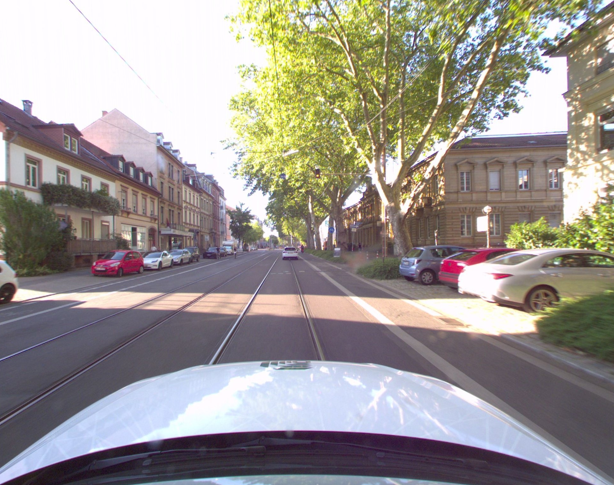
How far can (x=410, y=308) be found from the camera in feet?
25.8

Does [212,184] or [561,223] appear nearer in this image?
[561,223]

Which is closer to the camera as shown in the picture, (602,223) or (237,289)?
(237,289)

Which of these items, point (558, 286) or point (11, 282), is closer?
point (558, 286)

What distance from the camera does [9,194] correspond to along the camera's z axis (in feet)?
51.8

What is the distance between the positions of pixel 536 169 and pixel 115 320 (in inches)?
1456

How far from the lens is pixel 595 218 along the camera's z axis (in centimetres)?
1394

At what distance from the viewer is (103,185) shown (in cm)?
2595

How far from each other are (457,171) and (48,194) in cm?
3395

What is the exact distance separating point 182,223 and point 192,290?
136 feet

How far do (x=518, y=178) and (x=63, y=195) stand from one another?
38.3m

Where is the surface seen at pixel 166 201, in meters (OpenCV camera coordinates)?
(-19.58, -5.58, 41.14)

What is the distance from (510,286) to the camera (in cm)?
711

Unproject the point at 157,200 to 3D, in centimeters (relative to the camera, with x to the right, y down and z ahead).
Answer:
(-1924, -528, 3781)

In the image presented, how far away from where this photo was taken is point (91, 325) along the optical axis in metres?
5.86

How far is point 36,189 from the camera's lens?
18.2 meters

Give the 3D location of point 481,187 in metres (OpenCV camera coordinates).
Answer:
(16.64, -5.17, 31.28)

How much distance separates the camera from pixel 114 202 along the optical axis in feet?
80.1

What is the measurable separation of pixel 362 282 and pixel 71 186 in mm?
19691

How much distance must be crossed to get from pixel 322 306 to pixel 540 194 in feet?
107

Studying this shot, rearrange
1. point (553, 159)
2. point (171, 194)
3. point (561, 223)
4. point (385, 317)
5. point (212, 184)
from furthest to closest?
point (212, 184) → point (171, 194) → point (553, 159) → point (561, 223) → point (385, 317)

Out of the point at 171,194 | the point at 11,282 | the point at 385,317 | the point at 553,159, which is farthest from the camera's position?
the point at 171,194

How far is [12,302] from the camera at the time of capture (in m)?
9.45
